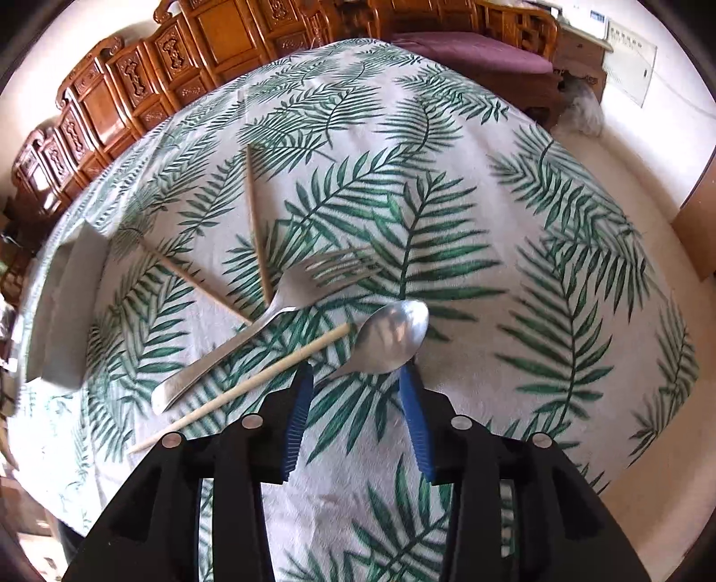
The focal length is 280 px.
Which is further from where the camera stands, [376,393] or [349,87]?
[349,87]

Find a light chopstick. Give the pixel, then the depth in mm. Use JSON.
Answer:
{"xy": [242, 390], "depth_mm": 139}

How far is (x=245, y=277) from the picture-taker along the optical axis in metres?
0.170

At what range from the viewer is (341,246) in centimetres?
16.6

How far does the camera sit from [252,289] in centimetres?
16.5

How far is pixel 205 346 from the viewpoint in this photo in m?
0.155

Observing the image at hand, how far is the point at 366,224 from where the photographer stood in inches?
6.69

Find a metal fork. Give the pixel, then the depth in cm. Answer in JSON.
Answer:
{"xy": [297, 288], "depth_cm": 14.0}

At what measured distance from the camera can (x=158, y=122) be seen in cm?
82.4

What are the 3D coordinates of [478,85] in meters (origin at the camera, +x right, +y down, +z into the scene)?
(0.154, -0.274, 0.243)

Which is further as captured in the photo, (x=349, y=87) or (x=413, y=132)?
(x=349, y=87)

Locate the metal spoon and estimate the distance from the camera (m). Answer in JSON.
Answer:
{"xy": [387, 336], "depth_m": 0.133}

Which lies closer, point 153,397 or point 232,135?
point 153,397

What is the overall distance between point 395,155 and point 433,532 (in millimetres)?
246

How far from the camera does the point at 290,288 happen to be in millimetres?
141

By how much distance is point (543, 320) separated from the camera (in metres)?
0.124

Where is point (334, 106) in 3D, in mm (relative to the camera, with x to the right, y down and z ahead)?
(-25, -221, 253)

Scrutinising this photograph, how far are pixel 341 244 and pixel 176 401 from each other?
0.486 feet

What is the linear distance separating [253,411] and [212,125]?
0.410m

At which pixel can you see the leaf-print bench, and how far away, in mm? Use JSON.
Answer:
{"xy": [515, 269], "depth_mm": 139}

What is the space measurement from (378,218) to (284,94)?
0.998 feet
